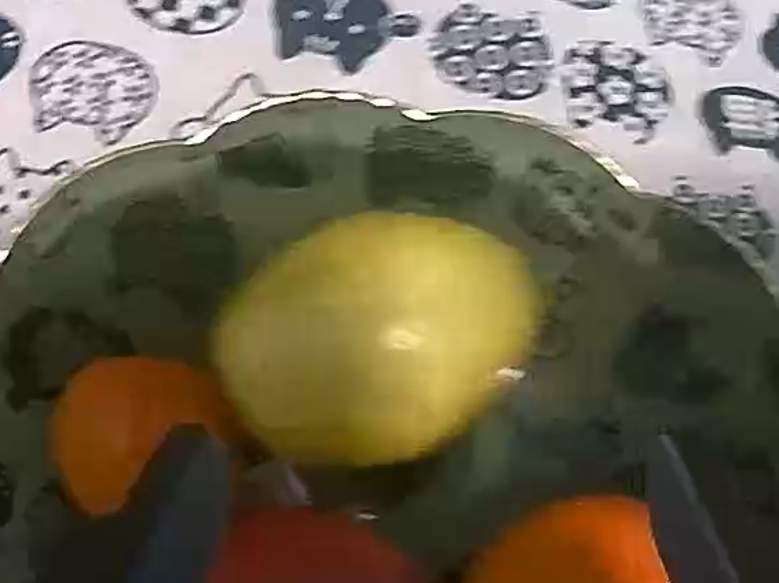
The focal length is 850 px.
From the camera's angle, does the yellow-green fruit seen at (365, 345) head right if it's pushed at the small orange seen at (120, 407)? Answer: no
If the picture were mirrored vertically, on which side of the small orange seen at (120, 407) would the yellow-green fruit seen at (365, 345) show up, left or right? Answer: right
